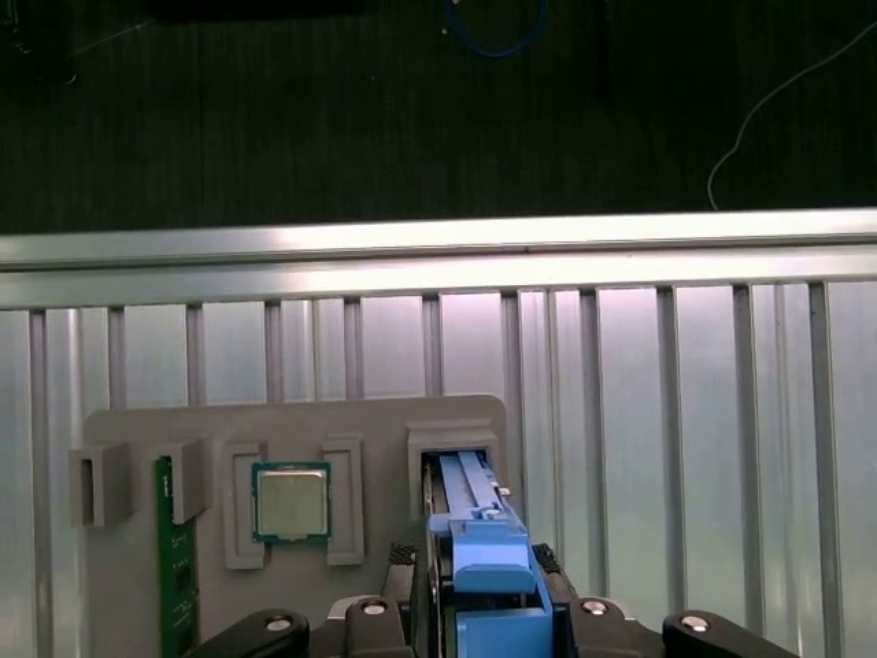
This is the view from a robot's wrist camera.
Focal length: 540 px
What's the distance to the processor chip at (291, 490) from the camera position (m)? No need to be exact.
approximately 0.25 m

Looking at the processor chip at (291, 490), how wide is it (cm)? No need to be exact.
approximately 3 cm

